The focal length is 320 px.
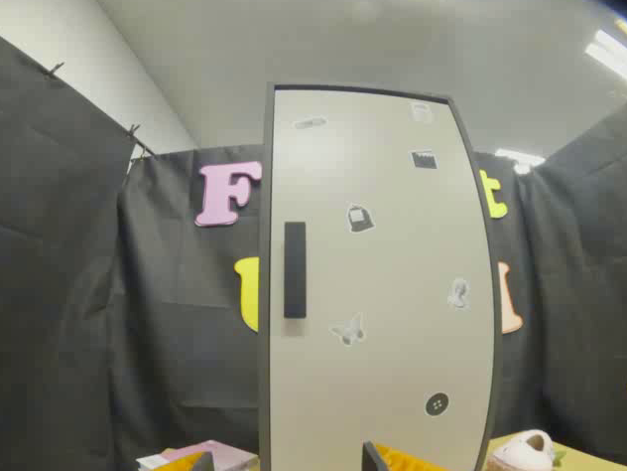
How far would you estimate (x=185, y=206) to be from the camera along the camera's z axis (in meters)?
1.261

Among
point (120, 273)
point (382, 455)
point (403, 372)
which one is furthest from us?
point (120, 273)

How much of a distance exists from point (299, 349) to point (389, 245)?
226 mm

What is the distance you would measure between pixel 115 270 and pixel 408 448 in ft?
3.830

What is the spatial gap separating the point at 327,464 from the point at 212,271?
0.894 m

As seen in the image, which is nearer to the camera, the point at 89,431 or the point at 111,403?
the point at 89,431

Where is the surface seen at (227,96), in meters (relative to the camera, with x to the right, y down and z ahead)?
(-0.744, -1.501, 2.601)

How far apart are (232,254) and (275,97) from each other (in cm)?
74.0

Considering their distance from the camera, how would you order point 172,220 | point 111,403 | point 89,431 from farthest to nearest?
1. point 172,220
2. point 111,403
3. point 89,431

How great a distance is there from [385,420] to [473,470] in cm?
22.5

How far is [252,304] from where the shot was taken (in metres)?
1.064

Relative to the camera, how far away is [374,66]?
87.95 inches

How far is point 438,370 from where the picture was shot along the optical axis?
0.420 m

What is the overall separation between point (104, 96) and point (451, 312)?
2198mm

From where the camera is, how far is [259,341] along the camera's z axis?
42.4 centimetres

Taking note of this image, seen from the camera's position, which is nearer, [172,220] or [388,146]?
[388,146]

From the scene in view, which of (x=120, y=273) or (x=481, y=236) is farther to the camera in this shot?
(x=120, y=273)

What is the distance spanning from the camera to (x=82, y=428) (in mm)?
605

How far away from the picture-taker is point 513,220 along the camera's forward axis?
1.189 metres

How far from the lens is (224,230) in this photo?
1.219 meters

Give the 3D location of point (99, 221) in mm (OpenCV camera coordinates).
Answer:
(-835, -98, 1035)

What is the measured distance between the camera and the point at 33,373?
52.9 centimetres

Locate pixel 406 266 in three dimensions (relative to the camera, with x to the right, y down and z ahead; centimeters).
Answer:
(14.6, 5.2, 47.3)
